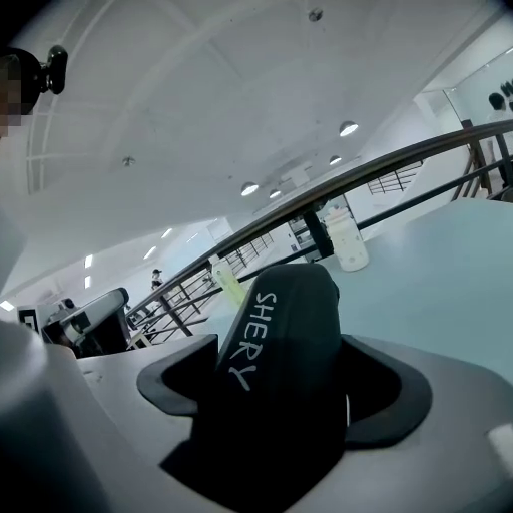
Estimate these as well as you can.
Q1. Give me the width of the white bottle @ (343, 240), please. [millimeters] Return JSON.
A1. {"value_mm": 77}

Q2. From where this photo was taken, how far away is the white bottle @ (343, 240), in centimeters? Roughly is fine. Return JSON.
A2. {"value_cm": 37}

